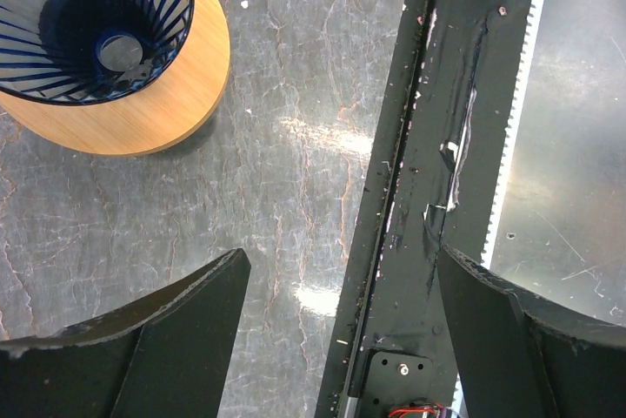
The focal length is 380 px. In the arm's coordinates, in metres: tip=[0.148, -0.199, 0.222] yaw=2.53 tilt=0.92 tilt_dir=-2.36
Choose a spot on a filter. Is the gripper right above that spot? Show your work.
Filter: at (65, 51)
Spot straight below the gripper: (294, 233)
Error right in the picture ≈ -0.128 m
Error up in the picture ≈ 0.099 m
Picture right, in the arm's axes = (cos(yaw), sin(yaw)) = (cos(2.53), sin(2.53)) = (-0.819, 0.574)
Picture up, in the arm's axes = (-sin(yaw), cos(yaw)) = (-0.574, -0.819)
Move = error right * picture right + error up * picture up = -0.128 * (-0.819, 0.574) + 0.099 * (-0.574, -0.819) = (0.048, -0.155) m
New position = tip + move = (0.148, -0.199) + (0.048, -0.155) = (0.196, -0.354) m
Distance to move = sqrt(0.048^2 + (-0.155)^2) = 0.162 m
Lined up (within 0.02 m)? 0.162 >= 0.02, so no
